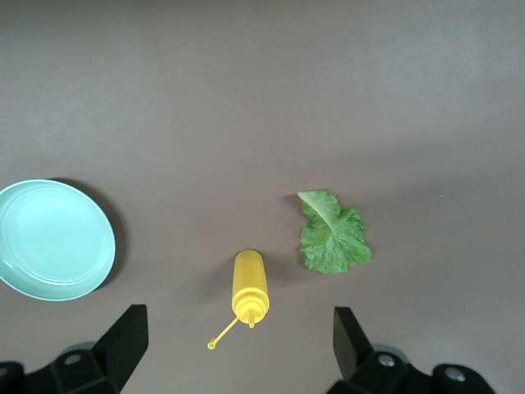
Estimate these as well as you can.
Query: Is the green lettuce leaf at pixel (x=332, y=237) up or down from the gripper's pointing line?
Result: Down.
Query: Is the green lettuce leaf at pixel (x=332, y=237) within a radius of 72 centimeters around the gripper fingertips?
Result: Yes.
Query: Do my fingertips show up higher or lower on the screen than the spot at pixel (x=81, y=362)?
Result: Higher.
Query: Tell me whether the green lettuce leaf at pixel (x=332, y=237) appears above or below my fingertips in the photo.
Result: Above.
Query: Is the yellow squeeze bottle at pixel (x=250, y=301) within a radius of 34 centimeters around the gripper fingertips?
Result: Yes.
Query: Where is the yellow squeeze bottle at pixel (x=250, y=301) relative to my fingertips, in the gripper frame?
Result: Left: 0.4 centimeters, down: 9.2 centimeters, forward: 21.6 centimeters.
